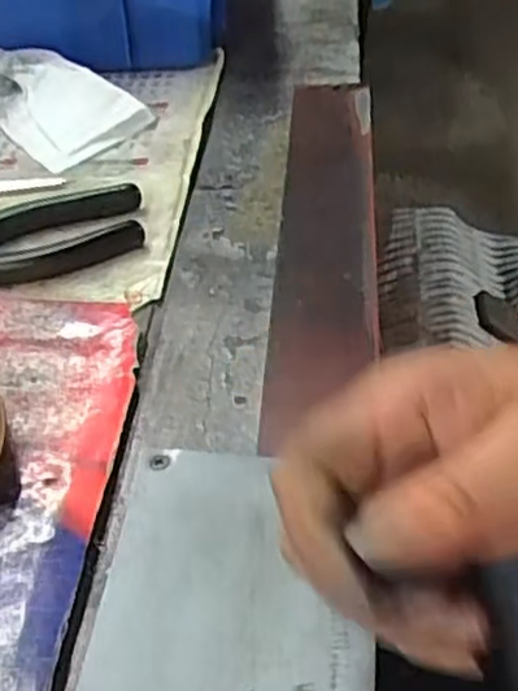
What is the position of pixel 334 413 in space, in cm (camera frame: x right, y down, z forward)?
(2.0, 1.9, 23.1)

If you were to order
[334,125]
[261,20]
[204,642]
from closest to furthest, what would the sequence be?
1. [204,642]
2. [334,125]
3. [261,20]

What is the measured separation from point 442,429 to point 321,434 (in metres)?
0.032

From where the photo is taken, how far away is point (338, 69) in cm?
59.0

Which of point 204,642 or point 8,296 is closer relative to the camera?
point 204,642

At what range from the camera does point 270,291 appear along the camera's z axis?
413 mm

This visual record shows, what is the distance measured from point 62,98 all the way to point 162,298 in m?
0.193

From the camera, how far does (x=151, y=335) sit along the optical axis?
39.3 cm

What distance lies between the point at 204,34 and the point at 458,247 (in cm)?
82.0

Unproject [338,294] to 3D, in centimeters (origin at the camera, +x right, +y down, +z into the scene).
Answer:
(3.7, -2.4, 41.1)

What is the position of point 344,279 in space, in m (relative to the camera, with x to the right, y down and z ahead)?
(0.041, -0.031, 0.415)

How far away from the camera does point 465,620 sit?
225 millimetres

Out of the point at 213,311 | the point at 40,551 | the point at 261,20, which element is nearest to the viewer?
the point at 40,551

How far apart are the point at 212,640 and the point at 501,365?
0.413 ft

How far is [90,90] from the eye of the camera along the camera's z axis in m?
0.533

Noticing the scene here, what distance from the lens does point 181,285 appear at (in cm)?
41.9

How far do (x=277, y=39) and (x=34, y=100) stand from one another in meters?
0.189

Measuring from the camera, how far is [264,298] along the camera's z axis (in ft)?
1.347

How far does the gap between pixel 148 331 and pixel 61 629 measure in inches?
6.31

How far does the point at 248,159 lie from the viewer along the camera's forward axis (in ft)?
1.651

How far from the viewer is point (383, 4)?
225.0 centimetres

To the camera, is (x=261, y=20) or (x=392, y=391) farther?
(x=261, y=20)

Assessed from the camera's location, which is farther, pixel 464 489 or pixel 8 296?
pixel 8 296
